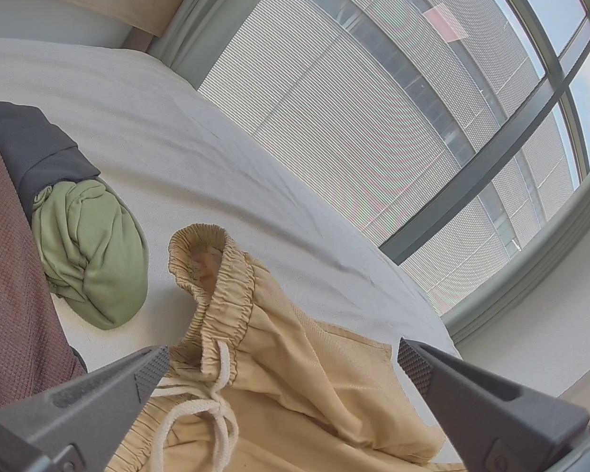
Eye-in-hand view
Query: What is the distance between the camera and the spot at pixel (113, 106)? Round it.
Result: 0.34m
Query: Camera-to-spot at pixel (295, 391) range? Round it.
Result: 0.17m
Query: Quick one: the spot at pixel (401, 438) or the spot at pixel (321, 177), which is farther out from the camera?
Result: The spot at pixel (321, 177)
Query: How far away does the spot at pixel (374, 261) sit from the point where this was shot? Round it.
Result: 0.97m
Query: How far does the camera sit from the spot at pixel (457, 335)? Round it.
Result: 1.60m
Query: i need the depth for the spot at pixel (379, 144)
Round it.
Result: 1.17m
